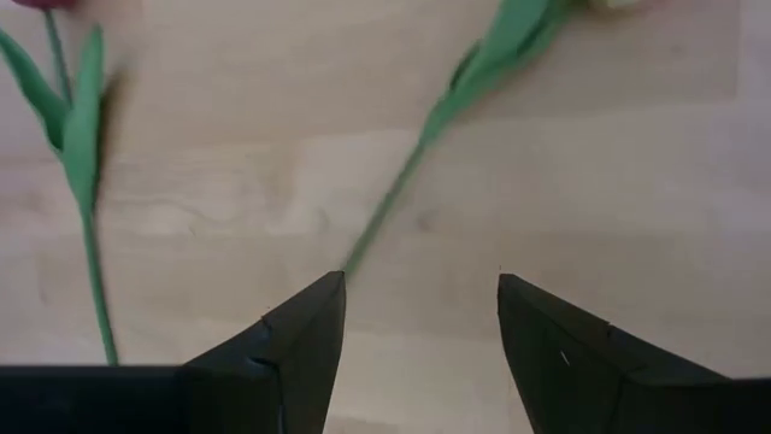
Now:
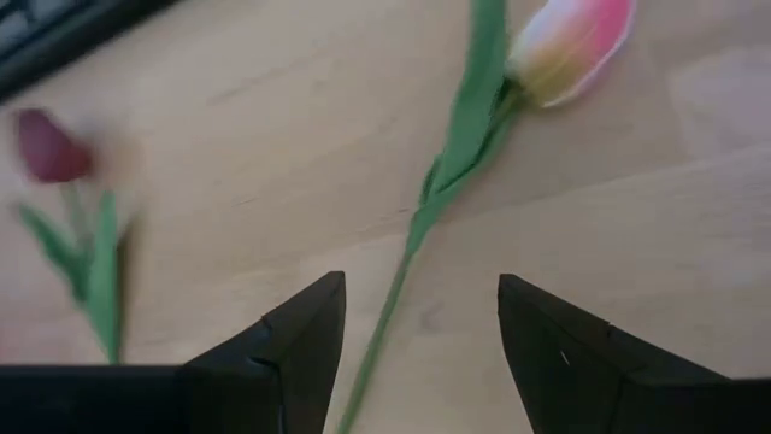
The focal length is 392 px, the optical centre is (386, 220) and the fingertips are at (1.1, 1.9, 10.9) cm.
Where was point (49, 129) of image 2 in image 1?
out of view
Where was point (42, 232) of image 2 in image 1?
[13, 61]
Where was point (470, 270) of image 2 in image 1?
[478, 179]
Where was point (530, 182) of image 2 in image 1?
[564, 93]
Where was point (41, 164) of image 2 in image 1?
out of view
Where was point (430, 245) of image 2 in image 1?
[442, 144]
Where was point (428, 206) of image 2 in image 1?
[454, 94]
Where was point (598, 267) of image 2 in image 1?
[610, 195]
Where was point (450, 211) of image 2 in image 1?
[472, 109]
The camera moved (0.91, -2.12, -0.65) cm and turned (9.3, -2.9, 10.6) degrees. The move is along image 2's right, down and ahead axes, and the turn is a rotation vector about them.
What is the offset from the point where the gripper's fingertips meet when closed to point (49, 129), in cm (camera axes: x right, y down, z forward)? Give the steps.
Match in image 1: out of view, so can't triangulate
Depth ≈ 23.1 cm
Right of the camera ≈ -20.1 cm
Down from the camera ≈ -5.4 cm
Offset = (right, down, depth) - fingertips = (-20.1, -5.4, 23.1) - (1.1, 1.9, 10.9) = (-21.2, -7.3, 12.2) cm
Would closing now pinch that exact spot? no
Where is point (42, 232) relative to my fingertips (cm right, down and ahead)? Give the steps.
Match in image 1: (13, 61)
Lens distortion: small
Without the rotation = (13, 61) rotated by (-9.3, 2.9, -10.6) degrees = (46, 199)
Shift in y = 199 - 232 = -33 px
Pixels from centre = 199 - 220 = -21 px
Depth = (focal length · move down - pixels from centre · move ahead) / shift = (392 · (-2.12) - (-21) · (-0.65)) / (-33) = (-831.04 - 13.65) / (-33) = -844.69 / (-33) = 25.6 cm
Right of the camera ≈ -22.8 cm
Down from the camera ≈ 0.8 cm
Offset = (right, down, depth) - fingertips = (-22.8, 0.8, 25.6) - (1.1, 1.9, 10.9) = (-23.9, -1.1, 14.7) cm
Would closing now pinch that exact spot? no
